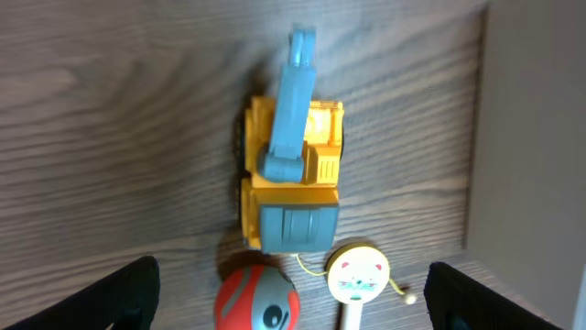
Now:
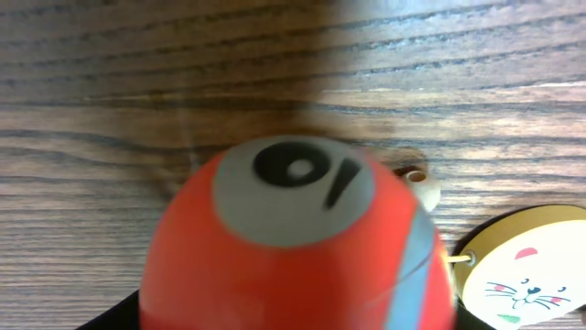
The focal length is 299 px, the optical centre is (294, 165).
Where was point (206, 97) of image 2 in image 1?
[213, 228]
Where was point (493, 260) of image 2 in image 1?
[334, 270]
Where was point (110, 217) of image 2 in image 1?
[175, 284]
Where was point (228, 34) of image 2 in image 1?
[219, 209]
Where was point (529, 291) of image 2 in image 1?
[357, 283]
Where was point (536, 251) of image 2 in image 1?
[348, 263]
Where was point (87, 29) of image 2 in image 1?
[176, 215]
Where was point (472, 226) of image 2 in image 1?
[325, 259]
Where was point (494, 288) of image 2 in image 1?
[342, 284]
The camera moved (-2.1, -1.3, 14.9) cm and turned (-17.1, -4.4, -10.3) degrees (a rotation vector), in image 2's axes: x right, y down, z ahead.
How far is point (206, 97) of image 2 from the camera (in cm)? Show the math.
Match in image 1: (213, 228)
Lens distortion: small
Without the rotation = (213, 228) rotated by (17.1, 4.4, 10.3) degrees = (236, 125)
Shift in x = 236 − 206 = 30 px
Pixels from centre = 236 − 294 = -58 px
Depth = (focal length × move right − pixels from centre × move ahead) ÷ shift = (299 × (-2.1) − (-58) × 14.9) ÷ 30 = (-627.9 − (-864.2)) ÷ 30 = 236.3 ÷ 30 = 7.9 cm
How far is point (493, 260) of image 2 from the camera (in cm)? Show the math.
Match in image 1: (334, 270)
Lens distortion: small
Without the rotation = (334, 270) rotated by (17.1, 4.4, 10.3) degrees = (344, 185)
Shift in x = 344 − 493 = -149 px
Pixels from centre = 344 − 294 = 50 px
Depth = (focal length × move right − pixels from centre × move ahead) ÷ shift = (299 × (-2.1) − 50 × 14.9) ÷ (-149) = (-627.9 − 745) ÷ (-149) = -1372.9 ÷ (-149) = 9.2 cm
